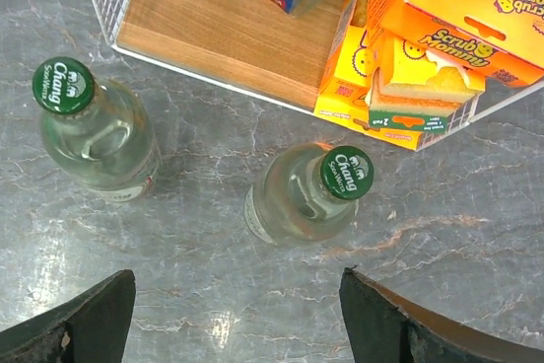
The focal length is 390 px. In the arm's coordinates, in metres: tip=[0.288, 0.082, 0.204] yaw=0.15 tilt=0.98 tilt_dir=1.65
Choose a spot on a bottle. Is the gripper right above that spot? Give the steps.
Bottle: at (96, 126)
Spot straight below the gripper: (212, 275)
Offset right in the picture ~ -0.065 m
Offset up in the picture ~ 0.077 m
Picture right, in the arm's axes = (cos(yaw), sin(yaw)) = (cos(0.15), sin(0.15)) = (0.989, 0.149)
Picture up, in the arm's axes = (-sin(yaw), cos(yaw)) = (-0.149, 0.989)
Move = offset right * picture right + offset up * picture up = -0.065 * (0.989, 0.149) + 0.077 * (-0.149, 0.989) = (-0.076, 0.066) m
New position = tip + move = (0.288, 0.082) + (-0.076, 0.066) = (0.212, 0.148) m
Distance to move = sqrt((-0.076)**2 + 0.066**2) = 0.101 m
Lined up (within 0.02 m)? 0.101 >= 0.02, so no
